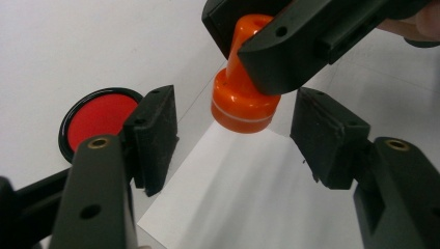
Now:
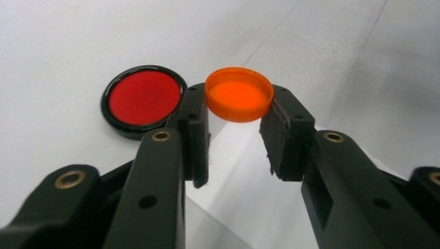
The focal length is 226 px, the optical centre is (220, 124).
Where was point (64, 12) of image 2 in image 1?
[25, 32]
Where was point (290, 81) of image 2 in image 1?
hidden
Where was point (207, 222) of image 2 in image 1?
out of view
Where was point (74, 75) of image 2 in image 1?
[35, 104]
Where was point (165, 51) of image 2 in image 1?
[131, 66]
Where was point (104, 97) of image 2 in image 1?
[62, 130]
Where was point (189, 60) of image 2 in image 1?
[157, 74]
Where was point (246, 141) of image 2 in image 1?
[218, 164]
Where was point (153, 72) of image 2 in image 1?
[114, 94]
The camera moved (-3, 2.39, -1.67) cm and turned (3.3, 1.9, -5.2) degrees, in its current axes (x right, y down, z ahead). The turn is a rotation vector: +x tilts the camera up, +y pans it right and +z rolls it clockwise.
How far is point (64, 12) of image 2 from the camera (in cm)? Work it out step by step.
In image 1: (25, 32)
Lens distortion: small
Corrected for the turn = (25, 32) rotated by (-3.3, -1.9, 5.2) degrees = (25, 27)
Shift in x = 25 - 64 = -39 px
Pixels from centre = 25 - 220 = -195 px
Depth = (focal length · move right - pixels from centre · move ahead) / shift = (226 · (-3) - (-195) · (-1.67)) / (-39) = (-678 - 325.65) / (-39) = -1003.65 / (-39) = 25.7 cm
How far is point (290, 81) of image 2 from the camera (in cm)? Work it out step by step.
In image 1: hidden, so can't triangulate
Depth ≈ 21.2 cm
